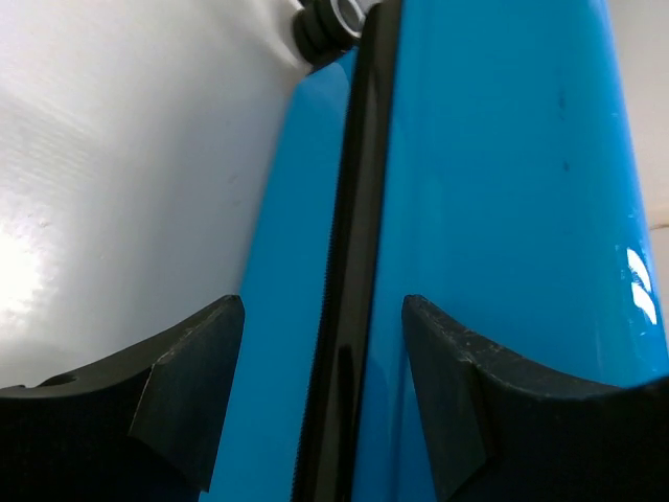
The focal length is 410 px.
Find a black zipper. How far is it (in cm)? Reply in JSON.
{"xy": [328, 436], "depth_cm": 13.1}
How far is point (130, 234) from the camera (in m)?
0.20
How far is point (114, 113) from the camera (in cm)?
20.3
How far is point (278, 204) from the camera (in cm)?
25.4
